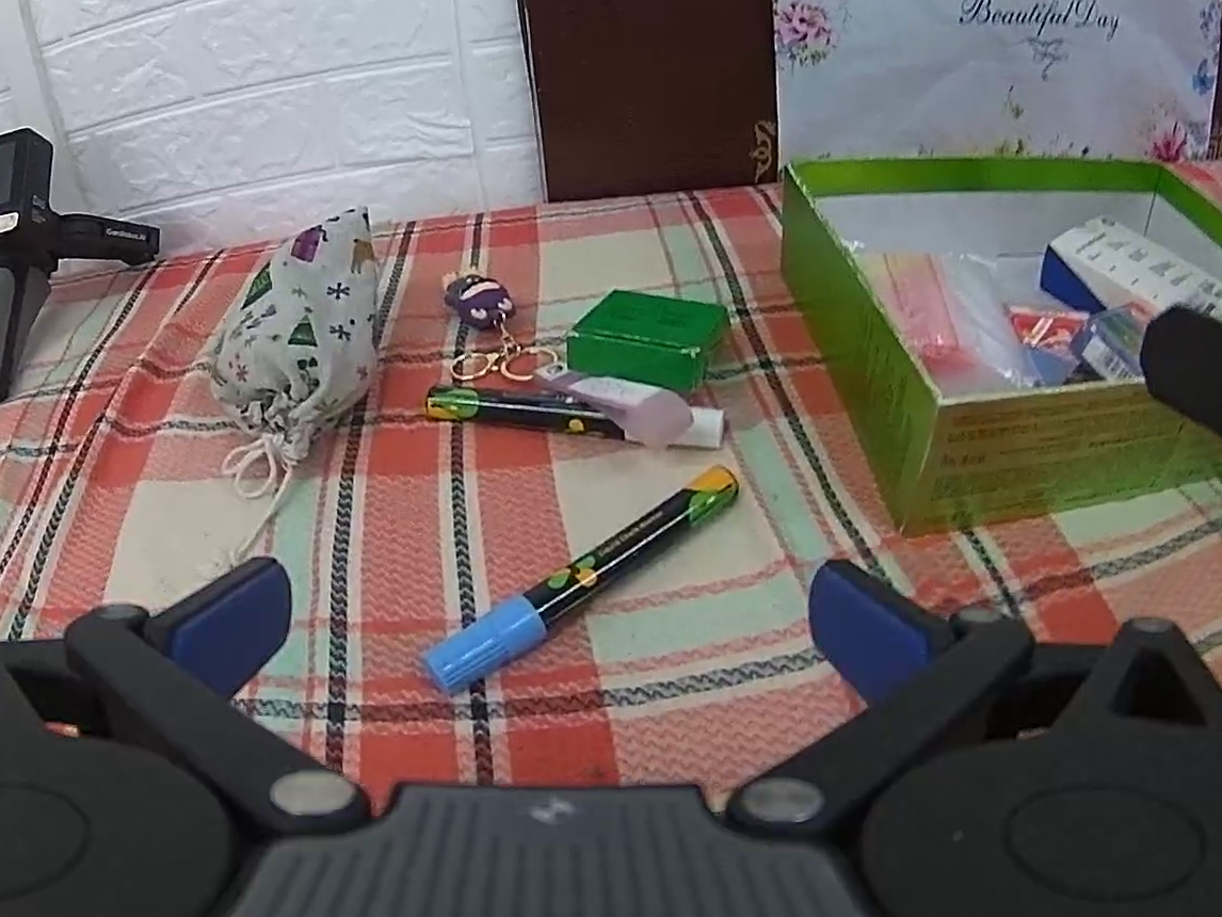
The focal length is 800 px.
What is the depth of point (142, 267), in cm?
54.8
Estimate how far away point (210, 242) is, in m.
0.584
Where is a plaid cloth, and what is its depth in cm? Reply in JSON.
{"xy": [43, 508], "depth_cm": 33.9}
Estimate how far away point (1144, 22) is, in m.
0.483
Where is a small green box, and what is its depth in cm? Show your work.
Pixel: (647, 339)
Opposite edges: (576, 323), (712, 350)
Apparent size = √((712 - 576)² + (350 - 323)²) = 139 px
Physical size ≈ 6.2 cm
Distance = focal length · physical size / apparent size = 800 · 6.2 / 139 = 35.7 cm
